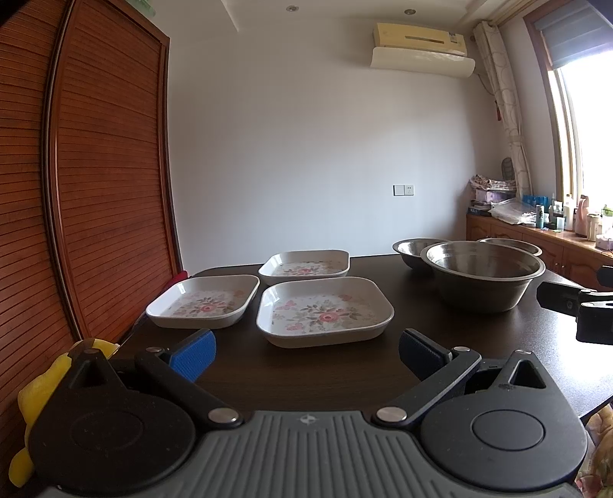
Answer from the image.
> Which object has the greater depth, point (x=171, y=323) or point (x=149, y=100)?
Point (x=149, y=100).
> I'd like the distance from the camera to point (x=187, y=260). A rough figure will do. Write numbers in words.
Two hundred twenty-seven centimetres.
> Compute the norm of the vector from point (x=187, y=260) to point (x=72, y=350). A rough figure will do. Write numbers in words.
One hundred ninety-one centimetres.
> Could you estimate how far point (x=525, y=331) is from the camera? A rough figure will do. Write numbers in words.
Twenty-four centimetres.
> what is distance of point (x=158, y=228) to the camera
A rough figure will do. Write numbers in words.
One hundred fifteen centimetres.
